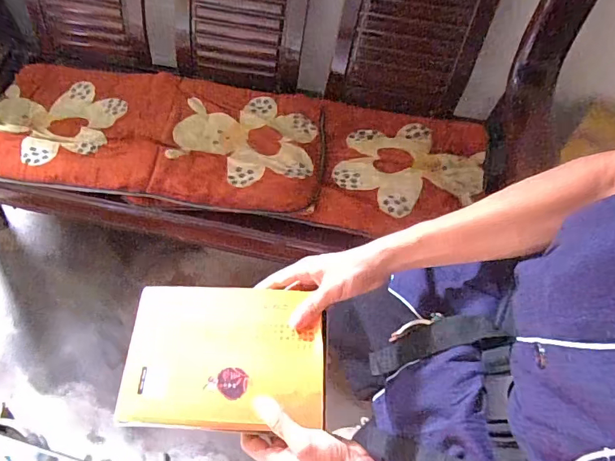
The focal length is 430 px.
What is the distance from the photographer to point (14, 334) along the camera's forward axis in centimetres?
124.0

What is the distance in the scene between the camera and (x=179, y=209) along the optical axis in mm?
1118

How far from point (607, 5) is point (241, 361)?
1219 mm

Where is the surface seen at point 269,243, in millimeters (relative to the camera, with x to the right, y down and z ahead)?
(-104, 36, 1180)

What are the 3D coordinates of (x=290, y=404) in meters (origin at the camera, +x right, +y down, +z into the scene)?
(-0.018, 0.180, 0.449)

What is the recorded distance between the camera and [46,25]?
124.3 centimetres

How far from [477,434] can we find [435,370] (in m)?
0.07

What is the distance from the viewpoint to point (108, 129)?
1167 millimetres

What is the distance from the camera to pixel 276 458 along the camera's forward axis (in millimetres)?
438

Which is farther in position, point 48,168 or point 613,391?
point 48,168

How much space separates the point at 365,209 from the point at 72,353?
38.39 inches

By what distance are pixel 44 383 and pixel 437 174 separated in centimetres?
126.9

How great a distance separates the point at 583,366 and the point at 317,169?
92.0cm

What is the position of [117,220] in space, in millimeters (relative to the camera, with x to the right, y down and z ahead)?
(-541, -28, 1185)

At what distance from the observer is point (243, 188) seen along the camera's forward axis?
1107 millimetres

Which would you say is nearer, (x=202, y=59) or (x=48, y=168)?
(x=48, y=168)

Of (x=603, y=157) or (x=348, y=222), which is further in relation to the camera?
(x=348, y=222)

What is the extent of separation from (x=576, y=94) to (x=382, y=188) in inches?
23.63

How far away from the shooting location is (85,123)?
1.15 metres

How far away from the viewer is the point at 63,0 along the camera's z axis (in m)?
1.18

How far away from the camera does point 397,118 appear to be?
4.162 ft

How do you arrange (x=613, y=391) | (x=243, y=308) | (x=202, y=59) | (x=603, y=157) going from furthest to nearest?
(x=202, y=59) > (x=243, y=308) > (x=603, y=157) > (x=613, y=391)

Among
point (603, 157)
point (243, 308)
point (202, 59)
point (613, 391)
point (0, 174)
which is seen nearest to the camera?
point (613, 391)
